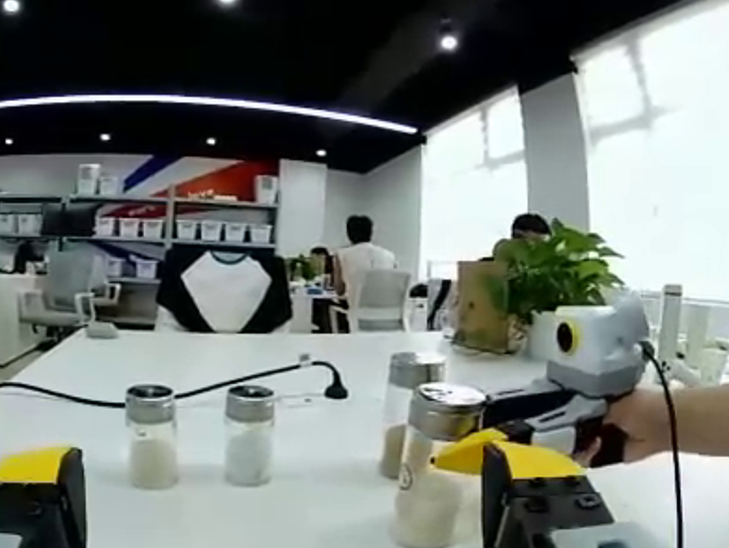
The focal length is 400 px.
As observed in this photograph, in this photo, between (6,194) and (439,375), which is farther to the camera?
(6,194)

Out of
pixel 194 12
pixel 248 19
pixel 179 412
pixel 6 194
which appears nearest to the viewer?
pixel 179 412

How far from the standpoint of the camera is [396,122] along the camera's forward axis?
164.09 inches

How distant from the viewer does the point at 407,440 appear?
0.26 m

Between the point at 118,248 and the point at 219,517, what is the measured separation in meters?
5.06

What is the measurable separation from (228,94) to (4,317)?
303.4cm

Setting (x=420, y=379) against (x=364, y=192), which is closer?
(x=420, y=379)

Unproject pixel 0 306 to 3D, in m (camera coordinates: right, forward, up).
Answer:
(-2.715, 2.008, -0.248)

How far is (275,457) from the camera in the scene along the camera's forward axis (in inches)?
14.72

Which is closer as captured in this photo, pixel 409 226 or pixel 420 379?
pixel 420 379

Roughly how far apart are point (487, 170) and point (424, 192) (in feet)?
3.62

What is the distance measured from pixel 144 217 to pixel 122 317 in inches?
54.84

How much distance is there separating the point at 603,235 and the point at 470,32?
5.647 ft

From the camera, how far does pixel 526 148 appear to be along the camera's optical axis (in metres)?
2.94

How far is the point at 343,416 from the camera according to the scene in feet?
1.70

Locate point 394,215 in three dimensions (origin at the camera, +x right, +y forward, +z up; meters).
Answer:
(0.402, 5.111, 0.764)

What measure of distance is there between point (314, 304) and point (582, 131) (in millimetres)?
2461

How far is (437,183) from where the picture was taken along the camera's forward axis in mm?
4272

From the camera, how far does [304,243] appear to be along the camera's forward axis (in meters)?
5.21

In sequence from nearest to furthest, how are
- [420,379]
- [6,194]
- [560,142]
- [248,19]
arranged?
[420,379] < [248,19] < [560,142] < [6,194]

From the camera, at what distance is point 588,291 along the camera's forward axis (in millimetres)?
892

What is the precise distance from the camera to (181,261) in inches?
49.00

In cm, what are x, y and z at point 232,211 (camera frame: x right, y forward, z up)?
(-173.0, 492.7, 83.7)
